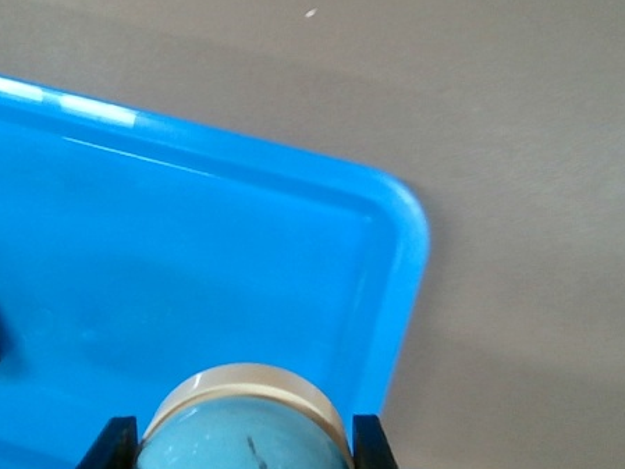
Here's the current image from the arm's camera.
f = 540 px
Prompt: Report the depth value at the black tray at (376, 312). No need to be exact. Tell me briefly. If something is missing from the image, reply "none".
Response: none

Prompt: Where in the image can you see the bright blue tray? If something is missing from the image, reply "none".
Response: (177, 252)

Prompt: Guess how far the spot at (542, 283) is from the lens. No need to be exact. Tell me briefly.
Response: The spot at (542, 283) sits about 29 cm away.

